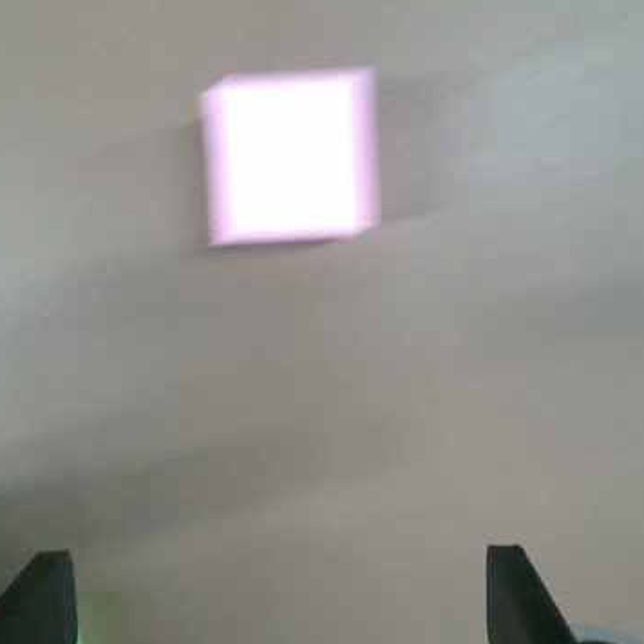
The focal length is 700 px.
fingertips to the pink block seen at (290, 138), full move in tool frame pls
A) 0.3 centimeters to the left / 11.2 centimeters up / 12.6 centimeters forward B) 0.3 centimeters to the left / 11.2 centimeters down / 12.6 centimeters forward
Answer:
A)
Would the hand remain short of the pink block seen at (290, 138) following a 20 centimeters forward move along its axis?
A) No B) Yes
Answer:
A)
